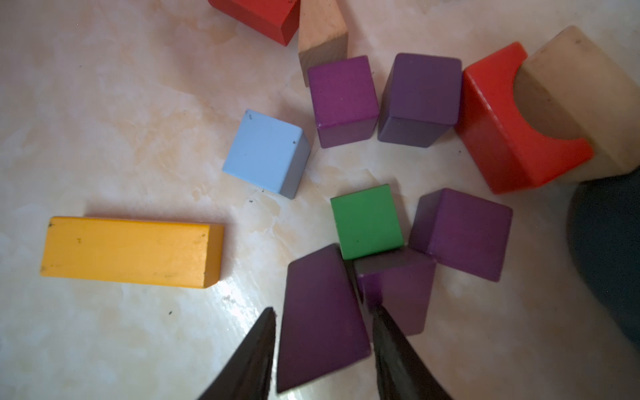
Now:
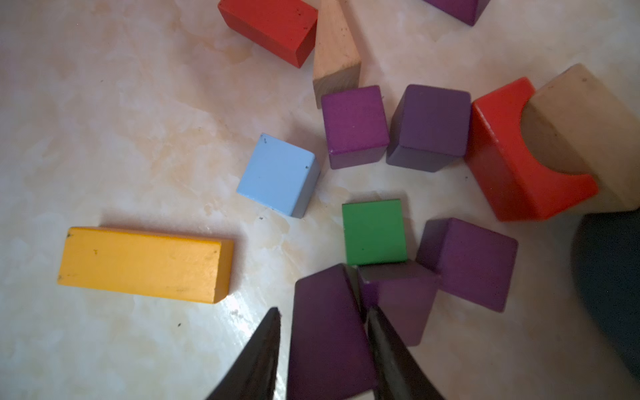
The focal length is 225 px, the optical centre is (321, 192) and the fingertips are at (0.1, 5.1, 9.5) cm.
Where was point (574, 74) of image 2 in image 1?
[567, 36]
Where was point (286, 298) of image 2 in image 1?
[278, 281]
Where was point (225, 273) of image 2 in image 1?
[215, 257]
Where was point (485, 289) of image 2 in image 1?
[480, 259]
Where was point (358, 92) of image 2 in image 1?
[346, 63]
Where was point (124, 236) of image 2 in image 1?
[109, 223]
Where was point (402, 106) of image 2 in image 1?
[391, 76]
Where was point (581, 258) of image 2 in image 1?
[577, 225]
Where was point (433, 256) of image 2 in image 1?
[427, 229]
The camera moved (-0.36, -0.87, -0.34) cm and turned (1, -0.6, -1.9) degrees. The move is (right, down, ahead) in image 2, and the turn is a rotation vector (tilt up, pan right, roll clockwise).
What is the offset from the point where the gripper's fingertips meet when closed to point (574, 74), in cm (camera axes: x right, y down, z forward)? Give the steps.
Same point in image 1: (567, 36)
Lens distortion: small
With the camera's turn undone = (567, 36) rotated by (-1, 0.6, 1.9) degrees = (574, 48)
Disparity in y = 48 - 74 = -26 px
Pixels from centre = 48 - 192 = -144 px
Depth = (focal length · move down - pixels from centre · move ahead) / disparity = (225 · (-0.87) - (-144) · (-0.34)) / (-26) = (-195.75 - 48.96) / (-26) = -244.71 / (-26) = 9.4 cm
Right of the camera ≈ 10.7 cm
Down from the camera ≈ -4.6 cm
From the fingertips = (right, down, depth) - fingertips = (10.7, -4.6, 9.4) - (0.1, 5.1, 9.5) = (10.6, -9.7, -0.1) cm
If I closed now, would that point be between the fingertips? no
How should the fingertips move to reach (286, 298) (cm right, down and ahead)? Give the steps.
Same point in image 1: (278, 281)
Lens distortion: small
With the camera's turn undone = (278, 281) rotated by (-1, 0.6, 1.9) degrees = (277, 284)
Disparity in y = 284 - 298 = -14 px
Pixels from centre = 284 - 192 = 92 px
Depth = (focal length · move down - pixels from centre · move ahead) / disparity = (225 · (-0.87) - 92 · (-0.34)) / (-14) = (-195.75 - (-31.28)) / (-14) = -164.47 / (-14) = 11.7 cm
Right of the camera ≈ -1.9 cm
Down from the camera ≈ 5.2 cm
From the fingertips = (right, down, depth) - fingertips = (-1.9, 5.2, 11.7) - (0.1, 5.1, 9.5) = (-2.0, 0.1, 2.2) cm
If I closed now, would that point be between the fingertips? no
